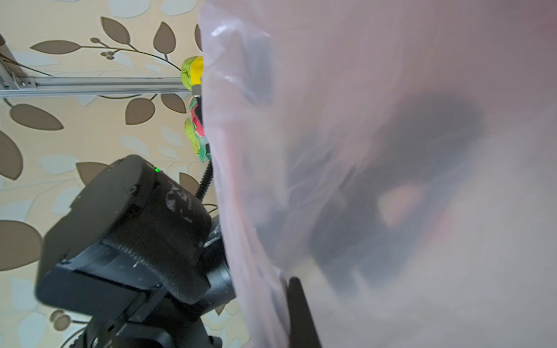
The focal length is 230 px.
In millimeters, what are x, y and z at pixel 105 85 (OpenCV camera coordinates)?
(-476, -230, 637)

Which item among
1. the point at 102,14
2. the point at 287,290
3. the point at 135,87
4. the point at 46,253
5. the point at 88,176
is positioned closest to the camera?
the point at 287,290

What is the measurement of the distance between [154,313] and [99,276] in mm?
44

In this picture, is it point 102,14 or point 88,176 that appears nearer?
point 102,14

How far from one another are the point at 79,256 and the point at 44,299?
3.0cm

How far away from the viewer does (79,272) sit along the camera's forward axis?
0.374 ft

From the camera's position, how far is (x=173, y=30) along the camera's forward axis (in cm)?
55.0

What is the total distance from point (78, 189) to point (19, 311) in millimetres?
241

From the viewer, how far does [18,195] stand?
21.01 inches

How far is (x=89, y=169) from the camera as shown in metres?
0.605

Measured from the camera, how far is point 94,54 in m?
0.546

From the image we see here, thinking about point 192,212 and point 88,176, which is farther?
point 88,176

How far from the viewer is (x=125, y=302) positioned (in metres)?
0.135

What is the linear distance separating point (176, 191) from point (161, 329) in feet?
0.257

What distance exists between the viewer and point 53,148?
0.578 m

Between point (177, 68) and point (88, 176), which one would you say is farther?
point (177, 68)

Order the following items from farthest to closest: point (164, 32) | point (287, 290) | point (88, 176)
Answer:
point (88, 176), point (164, 32), point (287, 290)

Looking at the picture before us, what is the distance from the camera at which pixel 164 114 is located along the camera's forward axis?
72.9 centimetres

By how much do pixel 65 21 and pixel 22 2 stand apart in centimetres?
6.0

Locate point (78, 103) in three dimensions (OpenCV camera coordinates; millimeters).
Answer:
(-532, -179, 622)

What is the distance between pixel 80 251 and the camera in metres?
0.106

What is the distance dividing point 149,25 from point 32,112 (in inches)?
13.97

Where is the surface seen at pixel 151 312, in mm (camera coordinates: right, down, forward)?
(-76, 77, 145)
